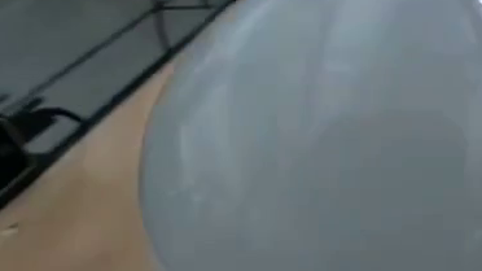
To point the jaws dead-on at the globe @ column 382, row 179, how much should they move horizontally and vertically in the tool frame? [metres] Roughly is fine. right by 0.00, then up by 0.04
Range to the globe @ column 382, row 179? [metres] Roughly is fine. 0.05
